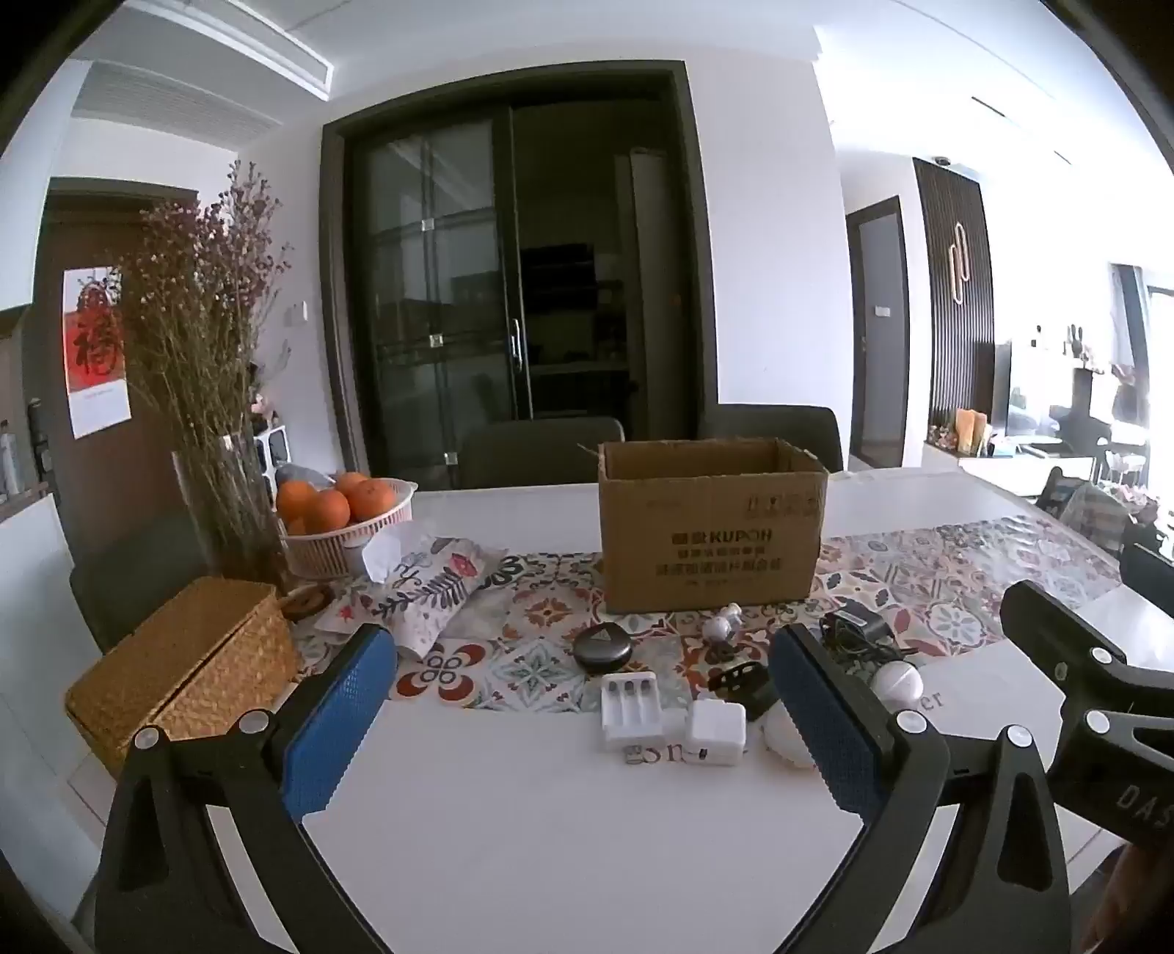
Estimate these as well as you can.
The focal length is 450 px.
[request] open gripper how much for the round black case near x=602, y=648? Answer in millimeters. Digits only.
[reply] 55
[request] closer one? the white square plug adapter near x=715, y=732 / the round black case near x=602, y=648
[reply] white square plug adapter
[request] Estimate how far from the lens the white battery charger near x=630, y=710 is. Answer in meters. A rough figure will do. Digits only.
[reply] 0.34
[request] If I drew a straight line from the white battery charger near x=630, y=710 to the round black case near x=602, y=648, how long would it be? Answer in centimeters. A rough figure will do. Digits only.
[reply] 7
